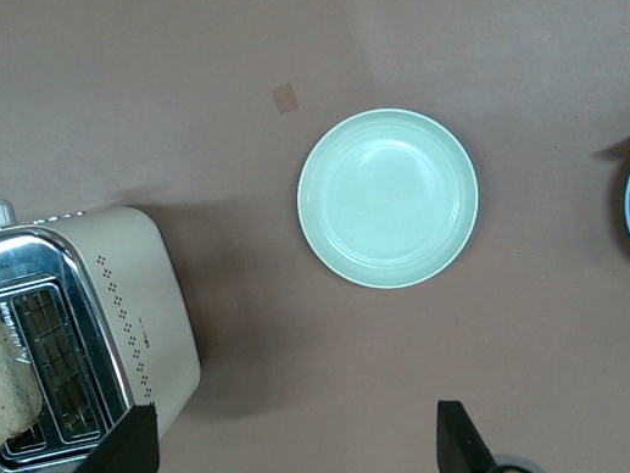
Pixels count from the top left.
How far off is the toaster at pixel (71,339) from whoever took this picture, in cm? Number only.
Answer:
40.7
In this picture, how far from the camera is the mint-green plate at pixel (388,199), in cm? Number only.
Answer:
53.6
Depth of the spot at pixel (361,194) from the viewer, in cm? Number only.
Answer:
53.7
